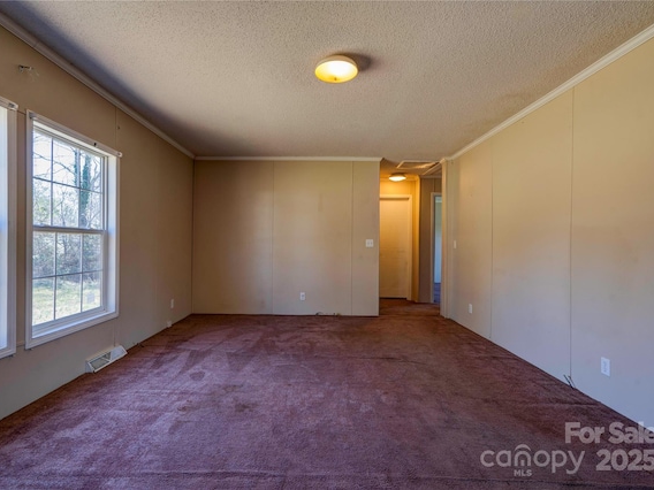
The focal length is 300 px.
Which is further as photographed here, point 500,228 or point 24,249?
point 500,228

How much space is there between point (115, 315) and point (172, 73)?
233 cm

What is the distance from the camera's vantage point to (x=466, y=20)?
184cm

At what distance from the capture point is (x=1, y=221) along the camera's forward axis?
5.94ft

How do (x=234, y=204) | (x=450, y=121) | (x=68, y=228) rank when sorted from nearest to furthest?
(x=68, y=228) → (x=450, y=121) → (x=234, y=204)

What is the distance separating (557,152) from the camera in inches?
106

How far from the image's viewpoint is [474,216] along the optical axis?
4.09 meters

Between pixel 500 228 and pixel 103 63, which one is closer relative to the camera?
pixel 103 63

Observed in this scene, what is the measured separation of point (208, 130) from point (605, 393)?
4.51 metres

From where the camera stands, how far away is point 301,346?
3393 mm

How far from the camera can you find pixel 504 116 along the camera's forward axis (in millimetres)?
3281

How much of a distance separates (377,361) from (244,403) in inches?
55.1

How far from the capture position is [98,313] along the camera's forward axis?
272cm

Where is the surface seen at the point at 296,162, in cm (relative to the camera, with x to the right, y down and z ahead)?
(-51, -136, 485)

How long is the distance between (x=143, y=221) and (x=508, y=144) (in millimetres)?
4241

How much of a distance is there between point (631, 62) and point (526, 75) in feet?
1.96

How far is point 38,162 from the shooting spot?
212 centimetres

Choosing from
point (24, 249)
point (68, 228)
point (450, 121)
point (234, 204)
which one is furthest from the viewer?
point (234, 204)

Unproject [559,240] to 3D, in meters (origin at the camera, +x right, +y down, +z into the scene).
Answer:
(2.02, -0.04, 2.68)

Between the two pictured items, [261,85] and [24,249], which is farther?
[261,85]

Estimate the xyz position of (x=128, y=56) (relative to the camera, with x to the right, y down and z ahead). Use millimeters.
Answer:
(-1482, -1402, 2141)

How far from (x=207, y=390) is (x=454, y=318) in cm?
375

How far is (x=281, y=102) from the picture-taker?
2.91 metres
